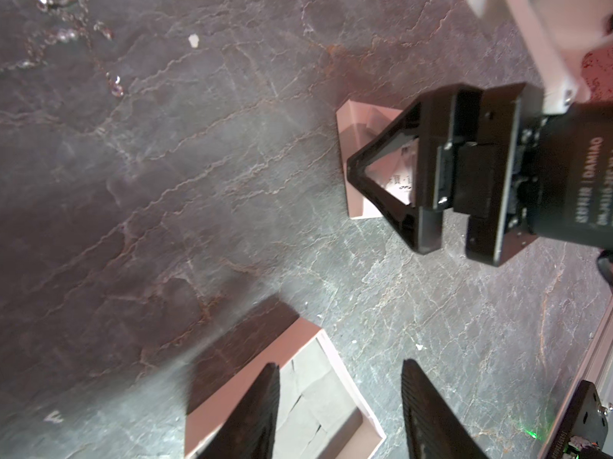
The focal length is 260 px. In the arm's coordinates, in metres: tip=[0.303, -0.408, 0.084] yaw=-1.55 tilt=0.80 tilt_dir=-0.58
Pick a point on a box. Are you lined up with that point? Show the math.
Box: at (326, 421)
Going straight down, the gripper lands at: (293, 342)
Gap right in the image ≈ 0.027 m
Gap up in the image ≈ -0.049 m
Image right, in the arm's axes = (cos(yaw), sin(yaw)) = (cos(-1.55), sin(-1.55)) = (0.021, -1.000)
Image up, in the arm's axes = (-sin(yaw), cos(yaw)) = (1.000, 0.021)
Move = gap right · image right + gap up · image up = 0.027 · (0.021, -1.000) + (-0.049) · (1.000, 0.021) = (-0.048, -0.028) m
New position = tip + move = (0.303, -0.408) + (-0.048, -0.028) = (0.255, -0.436) m
Distance to move = √((-0.048)² + (-0.028)²) = 0.056 m
Lined up (within 0.02 m)? 0.056 ≥ 0.02, so no
